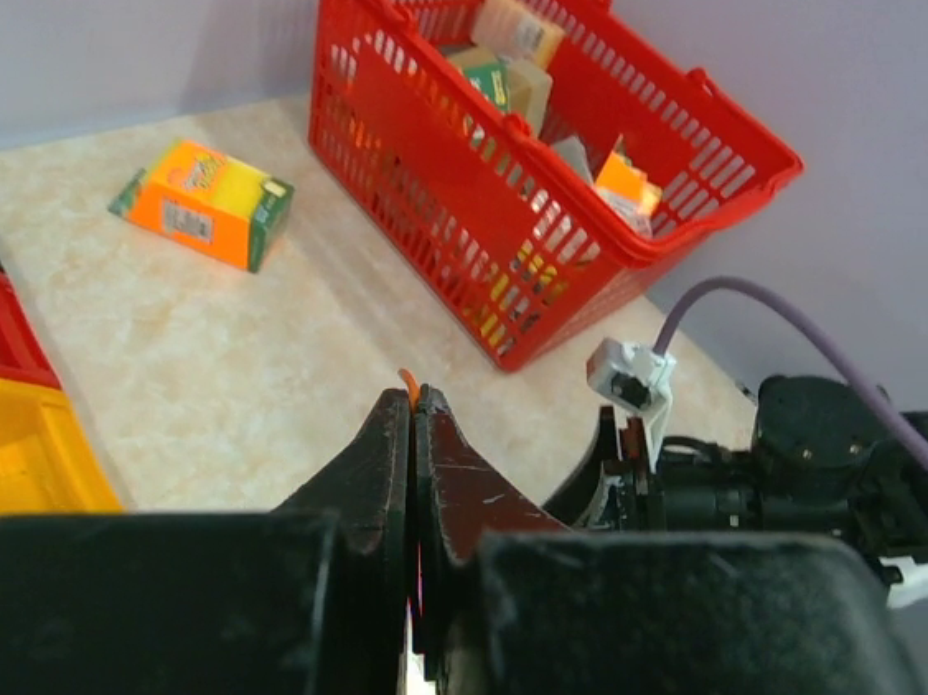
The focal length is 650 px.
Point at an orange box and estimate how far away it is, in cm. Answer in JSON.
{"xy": [201, 198], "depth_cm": 59.0}
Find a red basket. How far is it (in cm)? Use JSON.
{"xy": [518, 246], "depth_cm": 56.5}
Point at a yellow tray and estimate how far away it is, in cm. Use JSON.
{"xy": [0, 448], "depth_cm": 46.6}
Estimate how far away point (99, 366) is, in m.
0.534
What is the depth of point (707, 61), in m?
0.718
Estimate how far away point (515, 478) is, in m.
0.598
